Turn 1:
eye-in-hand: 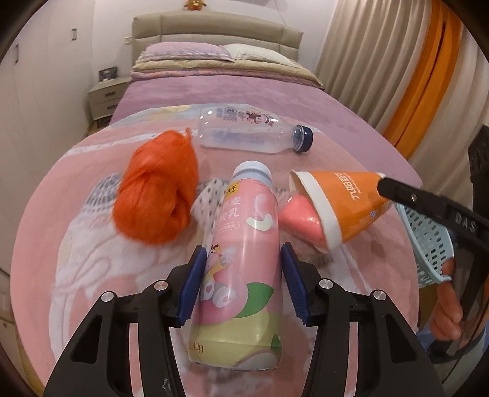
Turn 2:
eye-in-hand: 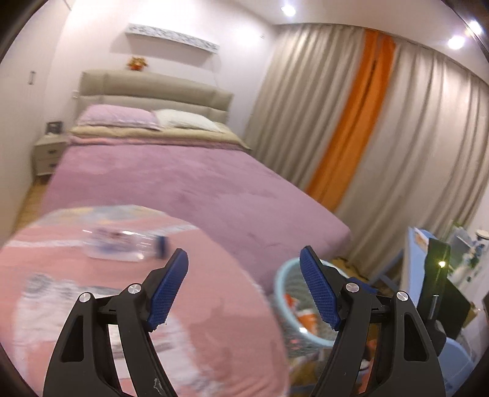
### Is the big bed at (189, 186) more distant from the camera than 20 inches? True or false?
true

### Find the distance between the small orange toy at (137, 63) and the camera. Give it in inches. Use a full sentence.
Looking through the camera, the small orange toy at (137, 63) is about 52.1 inches away.

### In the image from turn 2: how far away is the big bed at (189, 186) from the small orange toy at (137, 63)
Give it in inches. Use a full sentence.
The direct distance between the small orange toy at (137, 63) and the big bed at (189, 186) works out to 65.3 inches.

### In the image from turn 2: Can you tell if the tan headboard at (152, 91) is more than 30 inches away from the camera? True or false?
true

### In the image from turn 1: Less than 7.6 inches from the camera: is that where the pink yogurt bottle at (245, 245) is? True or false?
true

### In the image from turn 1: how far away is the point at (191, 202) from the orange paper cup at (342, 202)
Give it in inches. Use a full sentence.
The Euclidean distance from the orange paper cup at (342, 202) to the point at (191, 202) measures 5.2 inches.

